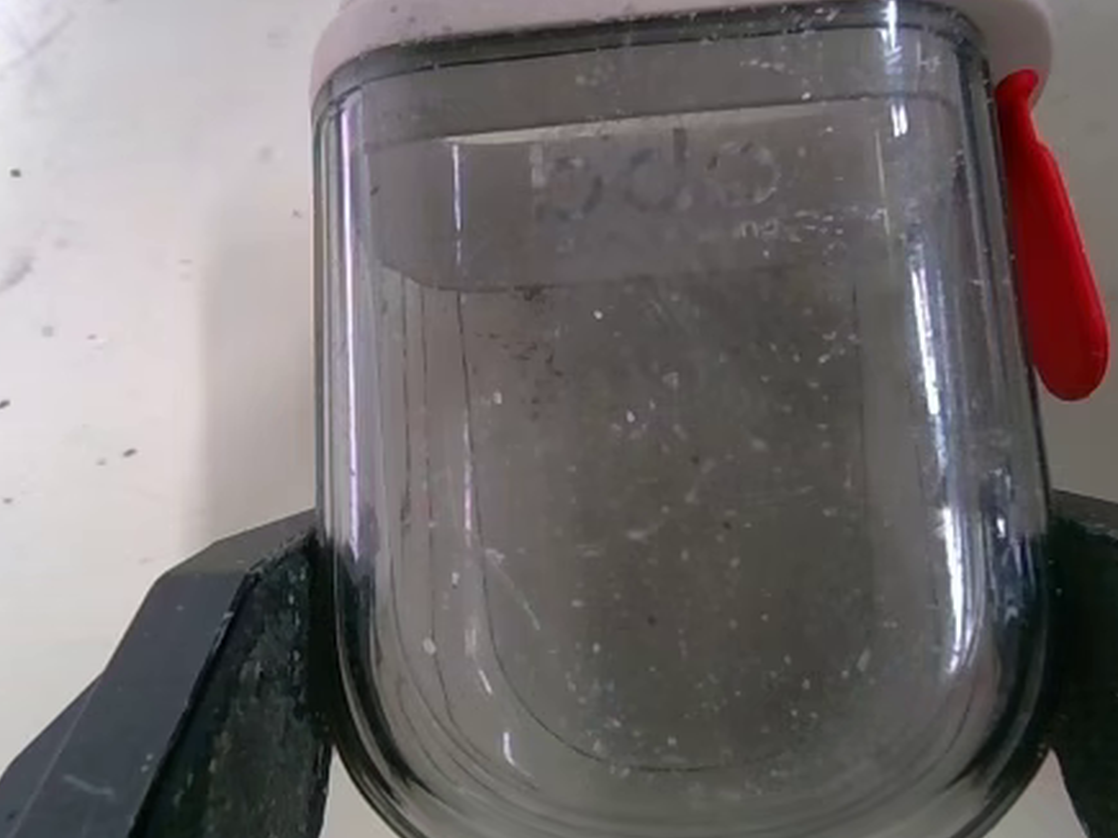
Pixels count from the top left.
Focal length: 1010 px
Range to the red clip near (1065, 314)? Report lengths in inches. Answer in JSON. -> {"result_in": 3.6}
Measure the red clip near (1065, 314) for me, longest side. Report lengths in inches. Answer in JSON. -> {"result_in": 1.3}
